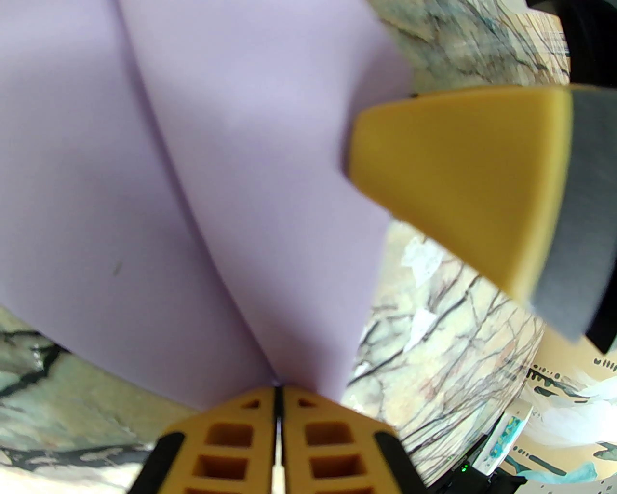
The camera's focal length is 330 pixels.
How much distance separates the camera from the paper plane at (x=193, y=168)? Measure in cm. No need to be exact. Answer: Approximately 7 centimeters
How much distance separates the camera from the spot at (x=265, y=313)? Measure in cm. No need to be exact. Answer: Approximately 9 centimeters
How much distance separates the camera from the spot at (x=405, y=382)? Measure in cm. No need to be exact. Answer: Approximately 14 centimeters
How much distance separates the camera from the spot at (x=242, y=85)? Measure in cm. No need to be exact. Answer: Approximately 7 centimeters
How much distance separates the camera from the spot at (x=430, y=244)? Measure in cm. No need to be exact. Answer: Approximately 12 centimeters
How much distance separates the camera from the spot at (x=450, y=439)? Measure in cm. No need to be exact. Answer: Approximately 23 centimeters
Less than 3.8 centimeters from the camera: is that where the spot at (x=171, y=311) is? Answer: No
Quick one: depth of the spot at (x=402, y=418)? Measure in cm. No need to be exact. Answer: Approximately 15 centimeters
